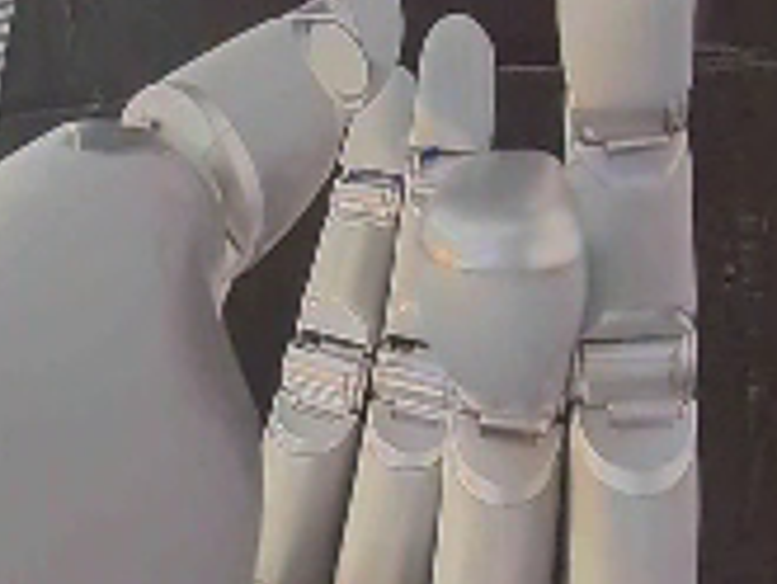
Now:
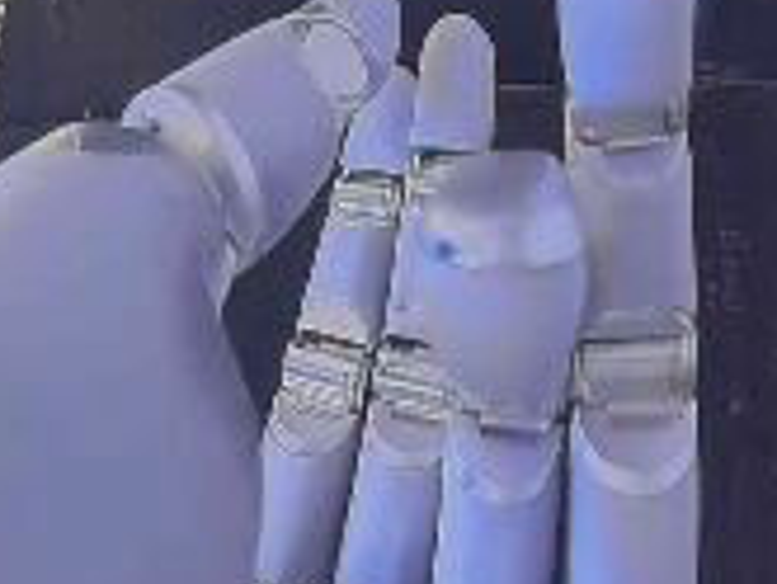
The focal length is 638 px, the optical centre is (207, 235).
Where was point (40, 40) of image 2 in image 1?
[51, 24]
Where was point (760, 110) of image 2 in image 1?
out of view
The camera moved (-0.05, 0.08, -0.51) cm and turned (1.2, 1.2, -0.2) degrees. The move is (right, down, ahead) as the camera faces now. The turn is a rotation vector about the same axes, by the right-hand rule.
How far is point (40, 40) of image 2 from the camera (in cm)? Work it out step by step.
Same point in image 1: (51, 24)
Lens distortion: too large to triangulate
Estimated depth: about 107.6 cm
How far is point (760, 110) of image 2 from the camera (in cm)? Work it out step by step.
Same point in image 1: out of view, so can't triangulate
Estimated depth: about 55.3 cm
